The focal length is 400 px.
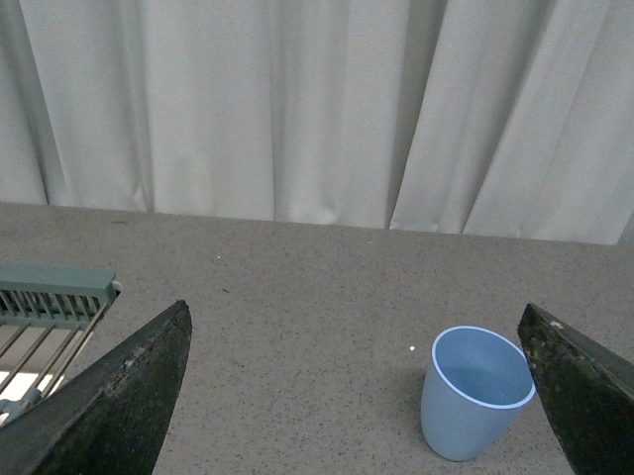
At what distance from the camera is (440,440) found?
33.1cm

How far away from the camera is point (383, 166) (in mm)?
607

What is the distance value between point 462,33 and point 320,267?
1.172 feet

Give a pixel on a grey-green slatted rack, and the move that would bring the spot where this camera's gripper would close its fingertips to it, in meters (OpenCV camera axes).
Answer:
(50,302), offset (-0.342, 0.055, 0.386)

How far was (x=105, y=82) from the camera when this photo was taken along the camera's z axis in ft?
1.841

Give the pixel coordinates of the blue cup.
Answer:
(475,393)

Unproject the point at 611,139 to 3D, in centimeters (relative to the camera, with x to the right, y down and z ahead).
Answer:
(42.9, -15.2, 56.9)

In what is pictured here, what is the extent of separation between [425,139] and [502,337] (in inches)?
13.28

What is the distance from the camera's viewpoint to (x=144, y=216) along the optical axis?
25.58 inches

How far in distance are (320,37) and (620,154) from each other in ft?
1.546

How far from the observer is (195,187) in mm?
641

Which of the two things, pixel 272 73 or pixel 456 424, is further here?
pixel 272 73

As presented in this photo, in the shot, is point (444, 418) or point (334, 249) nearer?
point (444, 418)

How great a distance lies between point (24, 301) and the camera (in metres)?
0.488

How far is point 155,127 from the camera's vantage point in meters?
0.586

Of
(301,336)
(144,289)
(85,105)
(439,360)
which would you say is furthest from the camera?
(85,105)

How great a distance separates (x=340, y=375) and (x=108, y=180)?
49.1 cm

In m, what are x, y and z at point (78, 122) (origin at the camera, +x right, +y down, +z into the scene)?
(-0.353, -0.180, 0.582)

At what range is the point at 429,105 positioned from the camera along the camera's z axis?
21.57 inches
